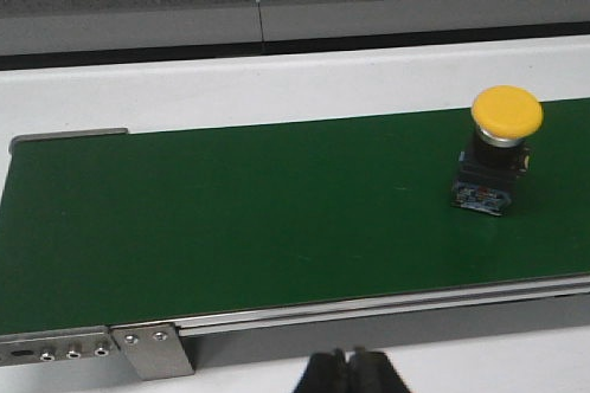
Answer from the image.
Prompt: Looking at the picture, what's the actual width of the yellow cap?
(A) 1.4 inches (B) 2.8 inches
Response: A

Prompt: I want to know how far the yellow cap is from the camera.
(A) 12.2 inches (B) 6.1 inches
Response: A

